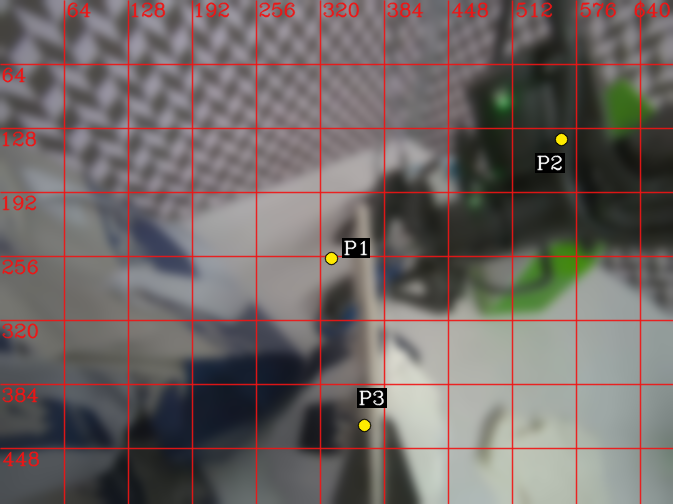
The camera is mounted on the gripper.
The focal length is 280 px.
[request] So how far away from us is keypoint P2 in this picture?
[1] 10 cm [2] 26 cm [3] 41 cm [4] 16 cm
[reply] 4
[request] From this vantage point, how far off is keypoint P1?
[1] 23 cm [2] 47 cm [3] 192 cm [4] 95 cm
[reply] 2
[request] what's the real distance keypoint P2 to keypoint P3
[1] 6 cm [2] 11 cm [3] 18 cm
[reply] 3
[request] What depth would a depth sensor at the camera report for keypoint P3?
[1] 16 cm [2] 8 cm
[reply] 2
